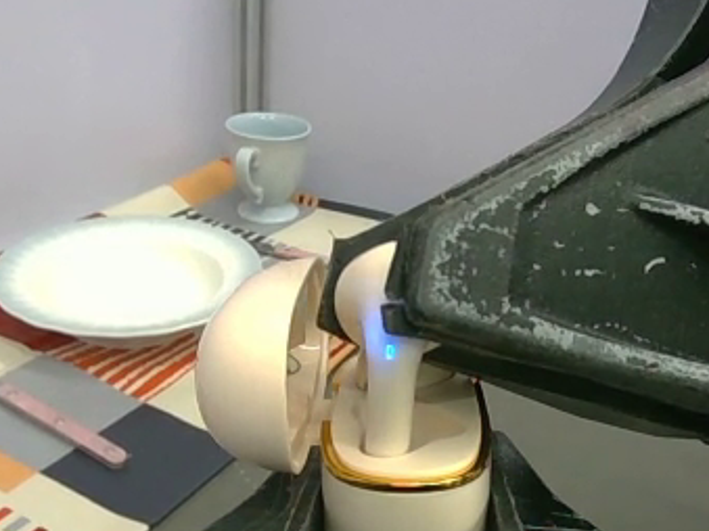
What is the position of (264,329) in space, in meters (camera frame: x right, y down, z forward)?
(-0.011, 0.008, 0.098)

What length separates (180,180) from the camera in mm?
901

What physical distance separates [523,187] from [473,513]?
41 millimetres

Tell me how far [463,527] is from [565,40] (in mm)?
741

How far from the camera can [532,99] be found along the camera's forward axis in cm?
80.7

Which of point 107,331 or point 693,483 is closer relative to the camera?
point 693,483

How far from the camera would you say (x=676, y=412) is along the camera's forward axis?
0.124 meters

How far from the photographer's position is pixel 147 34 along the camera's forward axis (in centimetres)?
85.6

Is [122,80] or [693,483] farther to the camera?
[122,80]

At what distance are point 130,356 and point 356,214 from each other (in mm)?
346

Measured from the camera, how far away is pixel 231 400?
96 mm

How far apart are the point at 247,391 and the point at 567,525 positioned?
0.138 ft

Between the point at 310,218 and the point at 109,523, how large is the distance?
18.40 inches

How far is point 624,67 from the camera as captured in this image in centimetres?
16.5

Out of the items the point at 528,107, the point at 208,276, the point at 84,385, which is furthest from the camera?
the point at 528,107

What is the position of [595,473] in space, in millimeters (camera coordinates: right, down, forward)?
(164, 141, 536)

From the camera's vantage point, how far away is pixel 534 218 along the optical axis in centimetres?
9.9

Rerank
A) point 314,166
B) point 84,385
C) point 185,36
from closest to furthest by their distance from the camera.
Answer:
point 84,385 < point 185,36 < point 314,166

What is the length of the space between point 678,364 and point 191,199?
81.6 cm

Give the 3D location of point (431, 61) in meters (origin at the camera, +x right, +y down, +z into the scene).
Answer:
(0.081, -0.207, 0.858)

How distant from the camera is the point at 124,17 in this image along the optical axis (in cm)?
82.8

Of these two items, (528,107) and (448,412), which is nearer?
(448,412)

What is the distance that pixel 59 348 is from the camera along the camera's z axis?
0.624 metres
